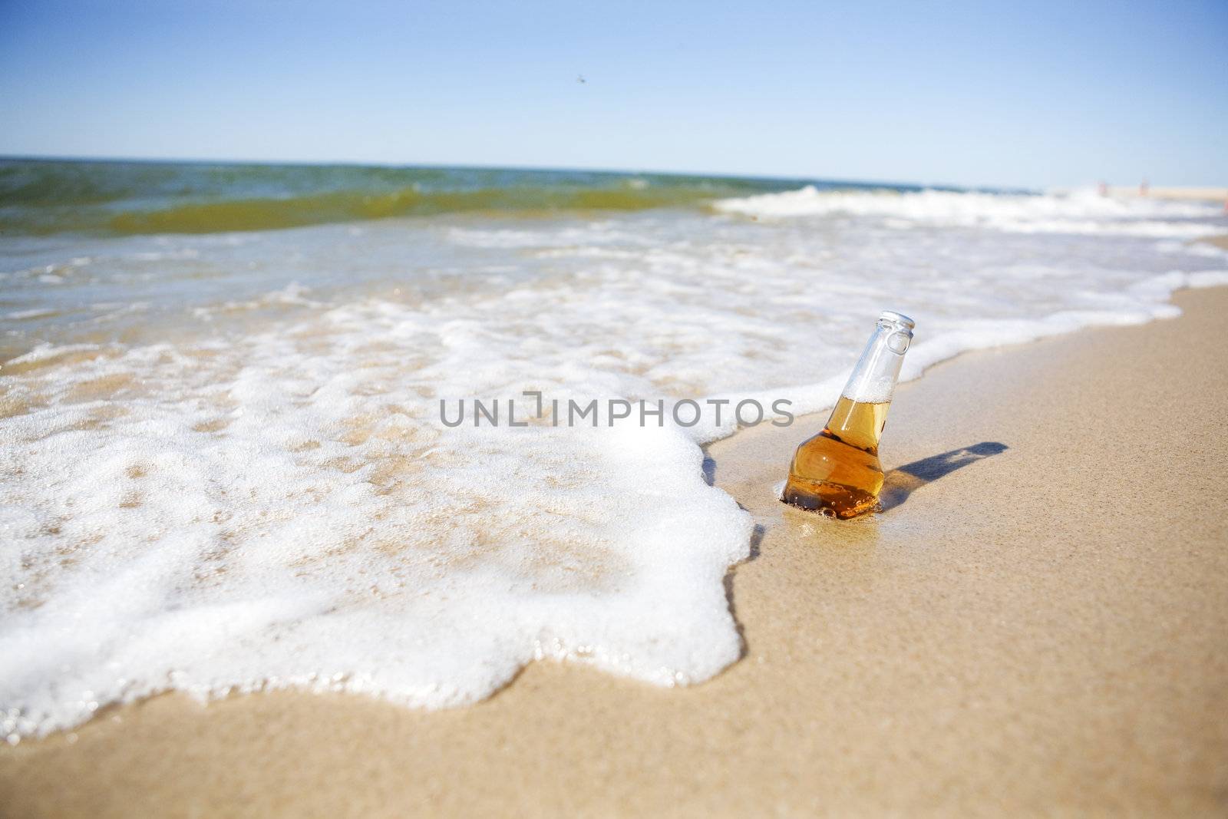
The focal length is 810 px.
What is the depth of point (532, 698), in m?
0.397
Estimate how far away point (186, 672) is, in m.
0.408
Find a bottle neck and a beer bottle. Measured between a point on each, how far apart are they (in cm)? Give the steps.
Bottle neck: pixel (879, 362), depth ~ 50.8 cm
Beer bottle: pixel (853, 431), depth ~ 53.0 cm
Offset in the image plane ~ 4.5 cm
Depth offset = 53.0 - 50.8 = 2.2 cm
Total distance = sqrt(offset in the image plane**2 + depth offset**2) = sqrt(4.5**2 + 2.2**2) = 5.0 cm
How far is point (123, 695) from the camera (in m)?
0.395
